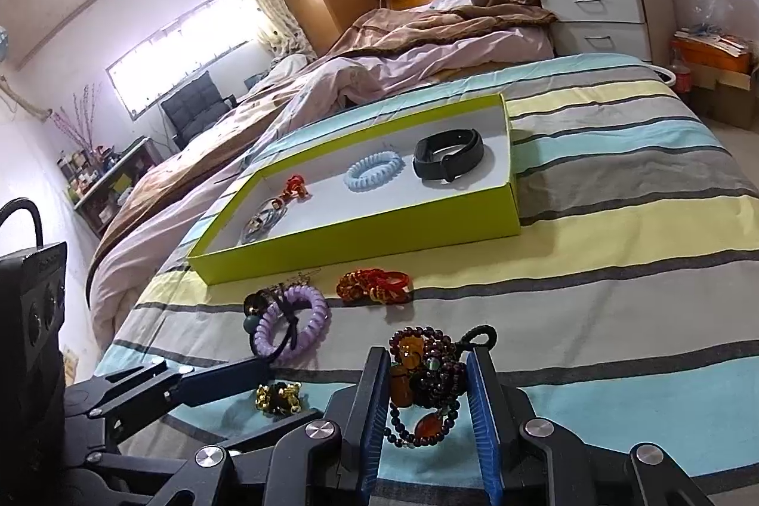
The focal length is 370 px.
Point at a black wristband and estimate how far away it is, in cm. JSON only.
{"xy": [462, 161], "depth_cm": 25.6}
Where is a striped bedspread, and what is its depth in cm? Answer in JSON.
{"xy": [648, 304], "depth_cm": 14.0}
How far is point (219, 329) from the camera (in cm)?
24.3
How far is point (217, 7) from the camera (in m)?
2.033
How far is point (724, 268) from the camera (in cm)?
13.2
